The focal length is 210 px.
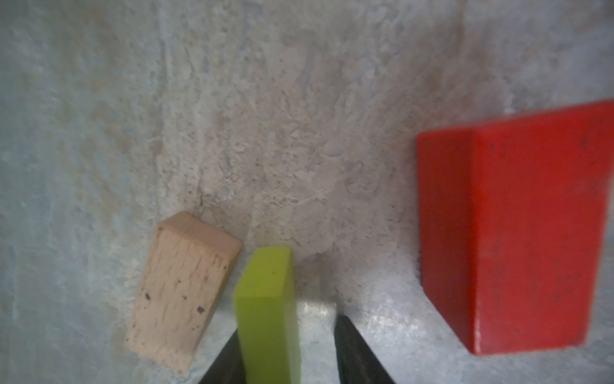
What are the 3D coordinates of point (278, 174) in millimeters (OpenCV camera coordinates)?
(-7, -11, 83)

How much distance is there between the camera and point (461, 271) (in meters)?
0.060

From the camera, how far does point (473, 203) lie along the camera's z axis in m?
0.052

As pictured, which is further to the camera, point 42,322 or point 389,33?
point 42,322

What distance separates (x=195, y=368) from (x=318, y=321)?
0.071m

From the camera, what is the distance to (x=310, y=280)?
93 mm

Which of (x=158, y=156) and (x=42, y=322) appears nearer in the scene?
(x=158, y=156)

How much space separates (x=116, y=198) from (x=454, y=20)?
13.7 cm

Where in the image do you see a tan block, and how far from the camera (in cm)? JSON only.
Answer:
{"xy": [182, 292], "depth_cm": 8.2}

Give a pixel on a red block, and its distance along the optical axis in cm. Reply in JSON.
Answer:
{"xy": [512, 233], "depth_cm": 5.2}

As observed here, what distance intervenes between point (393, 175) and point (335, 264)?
4.0 centimetres

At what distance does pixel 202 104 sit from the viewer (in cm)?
7.9

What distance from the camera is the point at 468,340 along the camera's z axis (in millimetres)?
62

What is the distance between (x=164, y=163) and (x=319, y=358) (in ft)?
0.352

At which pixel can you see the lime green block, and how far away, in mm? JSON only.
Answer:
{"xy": [265, 309], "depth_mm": 64}

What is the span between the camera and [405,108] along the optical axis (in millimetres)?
73

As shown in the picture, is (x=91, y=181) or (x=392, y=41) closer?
(x=392, y=41)

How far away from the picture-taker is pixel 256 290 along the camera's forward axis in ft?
0.218

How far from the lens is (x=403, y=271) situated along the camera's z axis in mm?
89

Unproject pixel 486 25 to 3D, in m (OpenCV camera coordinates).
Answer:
(0.058, -0.051, 0.066)
